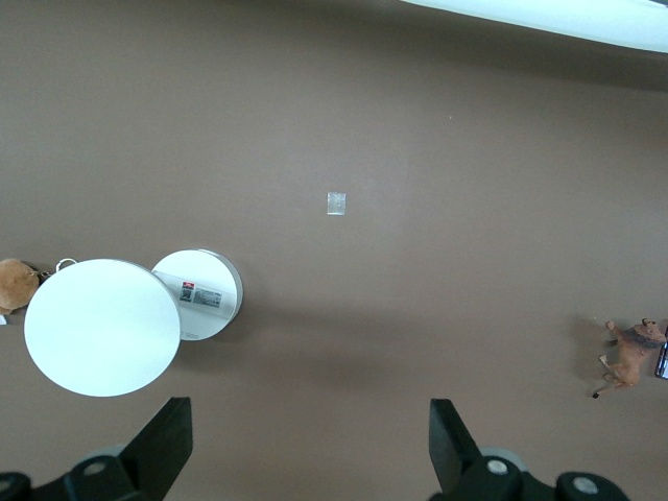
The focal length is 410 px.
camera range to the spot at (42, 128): 20.9 inches
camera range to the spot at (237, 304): 20.9 inches
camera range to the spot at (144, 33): 20.8 inches
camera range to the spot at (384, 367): 22.4 inches
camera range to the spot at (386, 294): 22.1 inches
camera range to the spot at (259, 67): 21.1 inches
